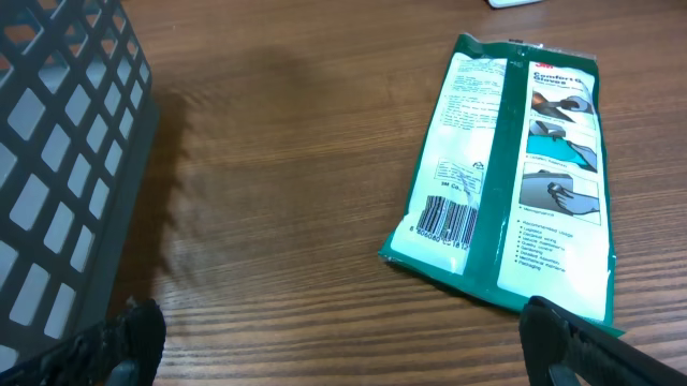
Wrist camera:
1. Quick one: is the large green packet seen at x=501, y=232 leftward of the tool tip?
No.
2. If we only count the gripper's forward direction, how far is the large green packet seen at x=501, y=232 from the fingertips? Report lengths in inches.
The large green packet seen at x=501, y=232: 4.8 inches.
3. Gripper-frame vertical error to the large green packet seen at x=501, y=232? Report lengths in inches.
Move 2.0 inches down.
